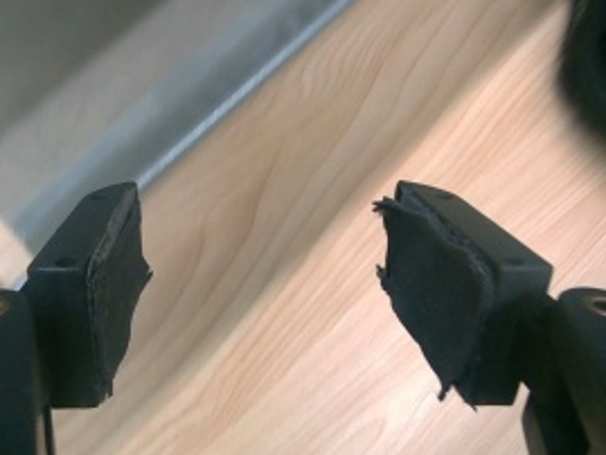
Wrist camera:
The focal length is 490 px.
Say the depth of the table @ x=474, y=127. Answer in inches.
11.3 inches
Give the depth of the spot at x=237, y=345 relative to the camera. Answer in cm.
23.9 centimetres
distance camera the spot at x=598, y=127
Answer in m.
0.295 metres
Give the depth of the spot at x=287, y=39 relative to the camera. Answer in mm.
286 millimetres
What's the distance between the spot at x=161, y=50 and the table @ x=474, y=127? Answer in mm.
182 millimetres
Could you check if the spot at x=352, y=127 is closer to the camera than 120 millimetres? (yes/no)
no
